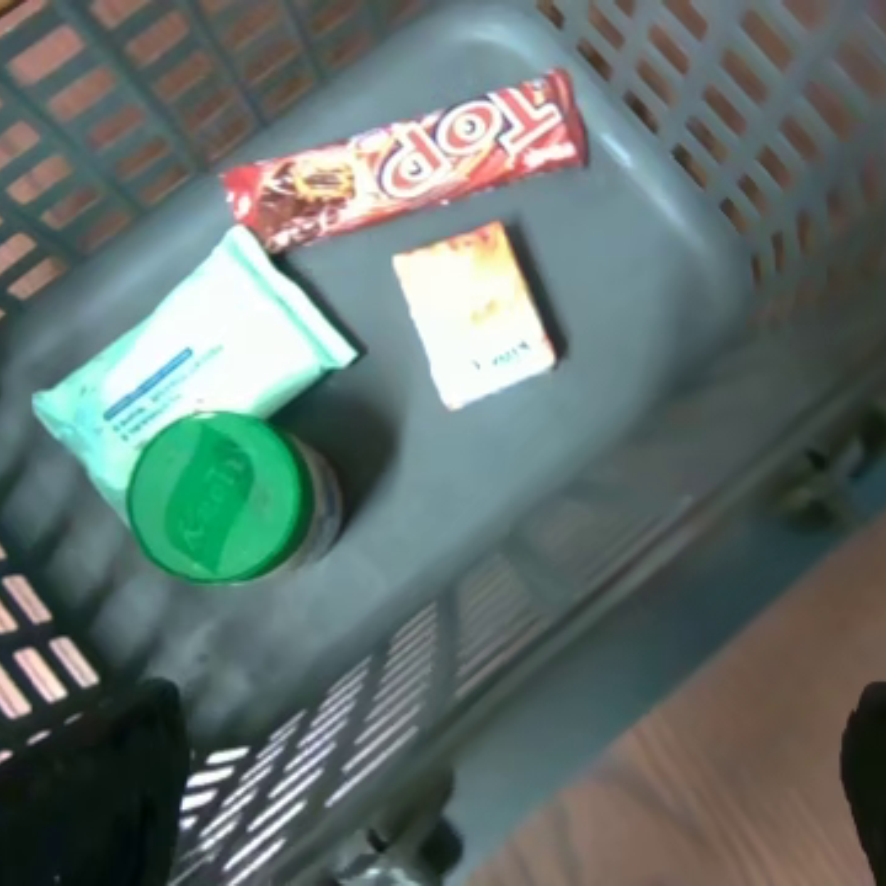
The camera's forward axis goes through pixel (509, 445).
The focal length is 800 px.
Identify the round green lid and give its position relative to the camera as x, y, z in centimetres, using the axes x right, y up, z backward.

(-10.8, -1.5, -30.1)

